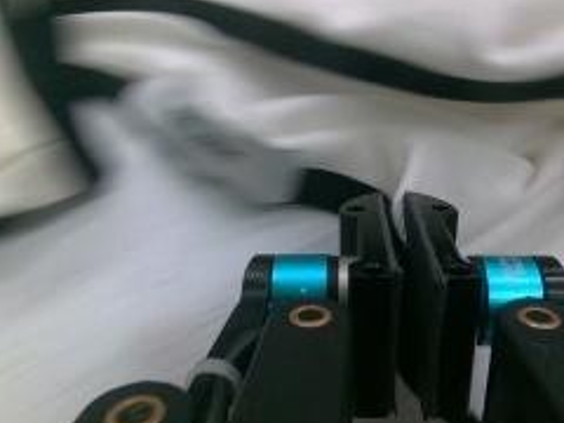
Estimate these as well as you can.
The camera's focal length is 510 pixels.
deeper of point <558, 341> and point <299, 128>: Point <299, 128>.
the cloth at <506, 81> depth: 15.1 centimeters.
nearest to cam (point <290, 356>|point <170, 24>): Point <290, 356>.
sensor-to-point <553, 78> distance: 15.4 centimeters.
